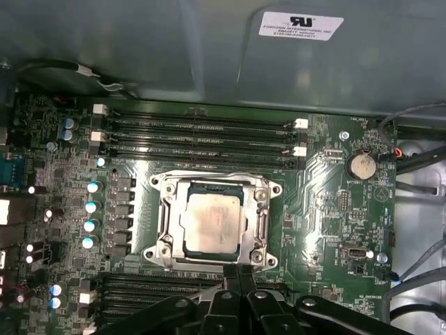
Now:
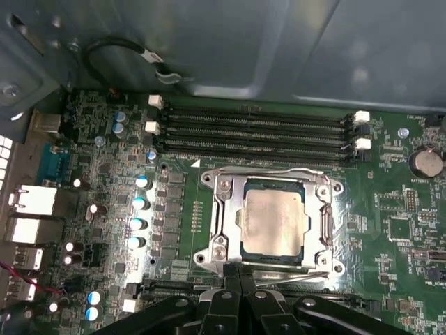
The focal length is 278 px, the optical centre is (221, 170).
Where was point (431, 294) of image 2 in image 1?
[352, 282]
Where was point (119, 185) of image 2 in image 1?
[73, 189]
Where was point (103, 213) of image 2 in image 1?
[60, 215]
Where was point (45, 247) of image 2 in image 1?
[9, 247]
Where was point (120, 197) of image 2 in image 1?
[75, 199]
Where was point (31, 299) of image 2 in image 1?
[0, 293]
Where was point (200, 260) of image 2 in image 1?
[149, 256]
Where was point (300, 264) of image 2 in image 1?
[236, 260]
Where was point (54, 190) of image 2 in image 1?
[7, 201]
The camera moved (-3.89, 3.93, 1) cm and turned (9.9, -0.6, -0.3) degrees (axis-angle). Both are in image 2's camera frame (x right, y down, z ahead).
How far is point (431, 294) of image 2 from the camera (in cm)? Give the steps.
Same point in image 1: (352, 282)
Lens distortion: small
Without the rotation = (352, 282) rotated by (-9.9, 0.6, 0.3) degrees = (367, 344)
Disparity in x = 367 - 431 = -64 px
Pixels from centre = 367 - 221 = 146 px
Depth = (focal length × move right - pixels from centre × move ahead) / disparity = (278 × (-3.89) - 146 × 1) / (-64) = (-1081.42 - 146) / (-64) = -1227.42 / (-64) = 19.2 cm
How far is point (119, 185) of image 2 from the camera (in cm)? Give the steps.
Same point in image 1: (73, 189)
Lens distortion: small
Without the rotation = (73, 189) rotated by (-9.9, 0.6, 0.3) degrees = (73, 237)
Disparity in y = 237 - 185 = 52 px
Pixels from centre = 237 - 170 = 67 px
Depth = (focal length × move down - pixels from centre × move ahead) / disparity = (278 × 3.93 - 67 × 1) / 52 = (1092.54 - 67) / 52 = 1025.54 / 52 = 19.7 cm
